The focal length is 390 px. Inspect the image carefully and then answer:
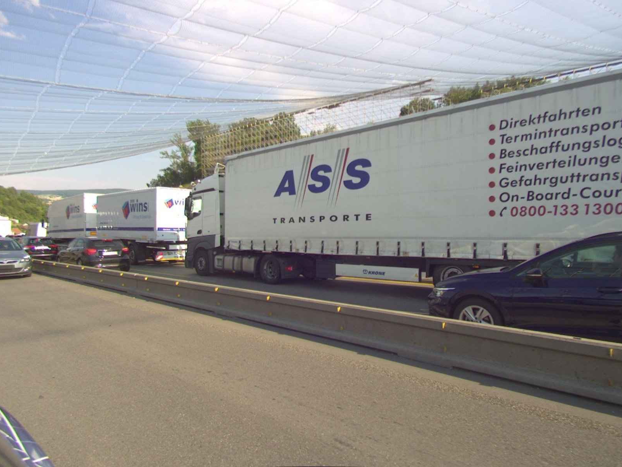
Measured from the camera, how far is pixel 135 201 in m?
18.9

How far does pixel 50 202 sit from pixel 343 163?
1085 inches

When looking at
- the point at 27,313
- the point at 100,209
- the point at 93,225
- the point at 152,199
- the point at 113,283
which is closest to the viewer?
the point at 27,313

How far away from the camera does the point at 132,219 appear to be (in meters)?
19.2

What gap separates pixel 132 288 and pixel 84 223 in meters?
16.7

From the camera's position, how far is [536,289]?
4.53 metres

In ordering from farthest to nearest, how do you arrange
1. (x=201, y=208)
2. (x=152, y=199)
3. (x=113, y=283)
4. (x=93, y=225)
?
(x=93, y=225) > (x=152, y=199) > (x=201, y=208) > (x=113, y=283)

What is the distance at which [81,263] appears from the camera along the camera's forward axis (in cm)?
1472

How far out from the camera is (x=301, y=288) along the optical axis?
10756 millimetres

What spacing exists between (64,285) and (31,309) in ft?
14.0

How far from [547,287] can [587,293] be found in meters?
0.39

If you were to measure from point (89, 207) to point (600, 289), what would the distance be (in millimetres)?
26065

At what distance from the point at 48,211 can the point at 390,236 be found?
3058 cm

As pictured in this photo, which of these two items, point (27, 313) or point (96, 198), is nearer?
point (27, 313)

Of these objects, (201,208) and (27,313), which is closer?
(27,313)

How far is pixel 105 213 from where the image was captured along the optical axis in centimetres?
2156

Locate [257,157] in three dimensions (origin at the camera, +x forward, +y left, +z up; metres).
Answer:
(12.02, 1.66, 2.30)

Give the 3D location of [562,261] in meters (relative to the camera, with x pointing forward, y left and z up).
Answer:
(4.50, -2.94, -0.32)

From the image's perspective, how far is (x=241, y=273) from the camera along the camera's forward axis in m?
12.5

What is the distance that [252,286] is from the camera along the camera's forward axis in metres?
11.2

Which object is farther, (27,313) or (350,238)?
(350,238)

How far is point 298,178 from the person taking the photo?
1080 centimetres

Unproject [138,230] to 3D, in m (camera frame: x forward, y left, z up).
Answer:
(18.68, 8.26, 0.11)
